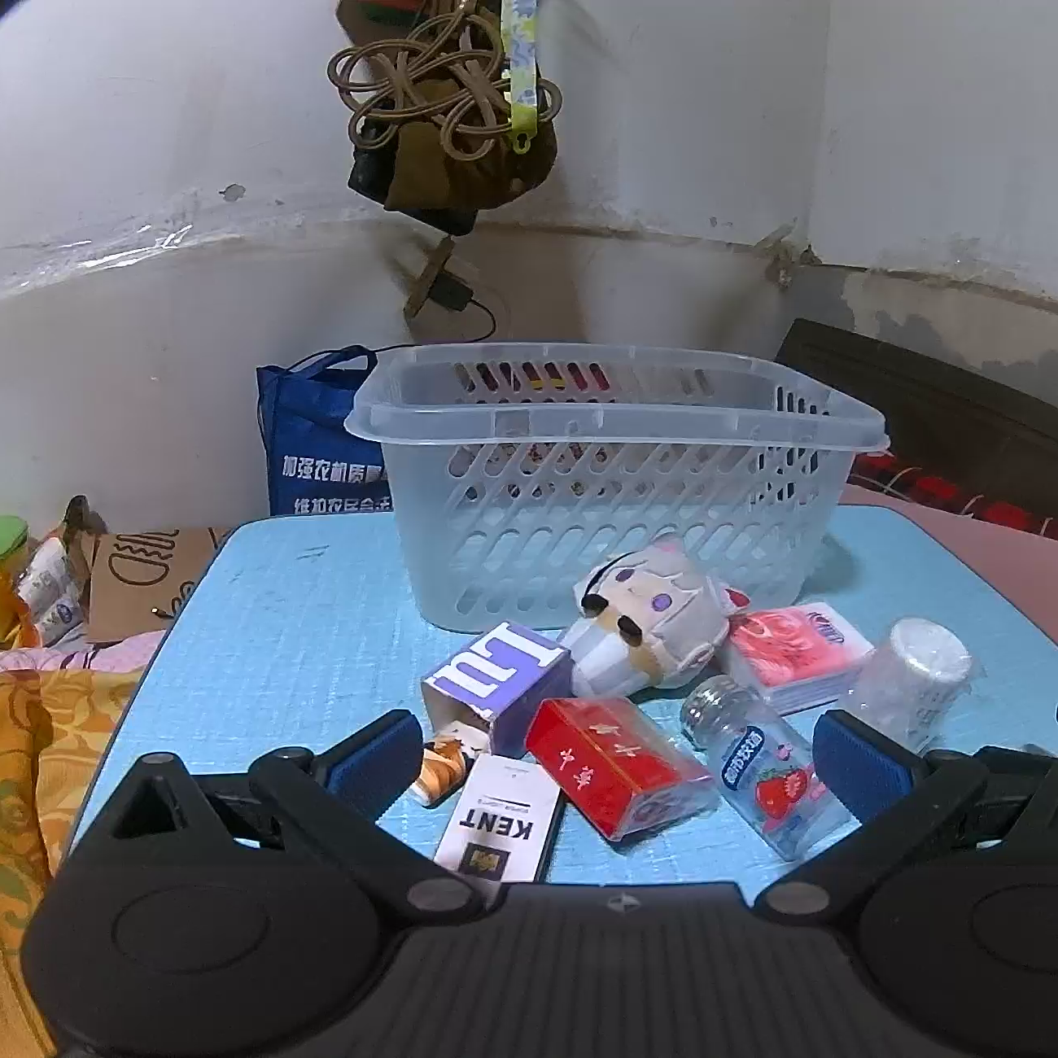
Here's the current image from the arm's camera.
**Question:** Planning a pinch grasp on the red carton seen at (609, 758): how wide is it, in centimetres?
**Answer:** 7 centimetres

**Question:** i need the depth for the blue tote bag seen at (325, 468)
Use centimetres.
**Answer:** 79 centimetres

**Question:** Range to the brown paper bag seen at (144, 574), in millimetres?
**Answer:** 736 millimetres

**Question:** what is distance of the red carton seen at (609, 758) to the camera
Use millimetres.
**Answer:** 207 millimetres

